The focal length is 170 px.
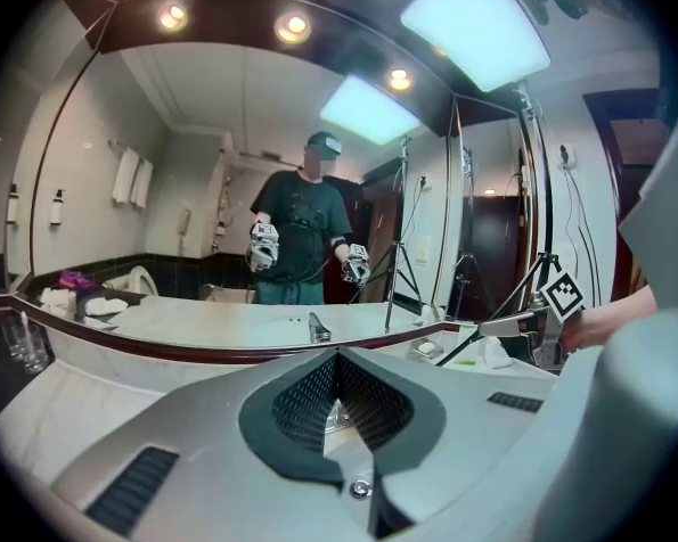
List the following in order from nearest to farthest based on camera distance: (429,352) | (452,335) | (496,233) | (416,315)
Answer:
(429,352)
(452,335)
(496,233)
(416,315)

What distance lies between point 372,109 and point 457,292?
3.388 feet

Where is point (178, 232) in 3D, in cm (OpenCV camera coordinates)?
(-145.2, -32.6, 119.1)

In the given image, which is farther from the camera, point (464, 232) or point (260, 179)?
point (260, 179)

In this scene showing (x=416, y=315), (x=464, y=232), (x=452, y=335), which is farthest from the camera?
(x=416, y=315)

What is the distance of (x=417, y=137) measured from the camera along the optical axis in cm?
100.1

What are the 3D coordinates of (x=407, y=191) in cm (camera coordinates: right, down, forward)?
(48.3, -55.3, 108.9)

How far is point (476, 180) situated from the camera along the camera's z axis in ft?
2.39

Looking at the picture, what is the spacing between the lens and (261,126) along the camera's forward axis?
1257 millimetres

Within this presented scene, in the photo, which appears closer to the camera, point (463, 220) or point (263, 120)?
point (463, 220)

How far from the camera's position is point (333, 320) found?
861mm

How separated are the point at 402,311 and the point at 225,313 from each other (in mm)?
1004

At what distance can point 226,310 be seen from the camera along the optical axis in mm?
738

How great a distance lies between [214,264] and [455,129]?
2.65 meters

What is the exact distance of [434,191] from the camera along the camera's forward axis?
0.94 metres

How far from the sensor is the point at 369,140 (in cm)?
80.6

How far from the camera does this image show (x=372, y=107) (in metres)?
0.58

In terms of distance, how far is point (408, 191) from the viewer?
3.562 feet

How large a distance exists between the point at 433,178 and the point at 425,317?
0.86 meters

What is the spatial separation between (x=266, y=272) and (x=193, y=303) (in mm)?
415

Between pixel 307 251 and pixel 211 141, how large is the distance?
5.096ft

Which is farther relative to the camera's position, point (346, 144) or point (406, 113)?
point (346, 144)

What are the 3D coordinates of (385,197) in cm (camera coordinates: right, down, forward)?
(52.7, -82.3, 179.3)
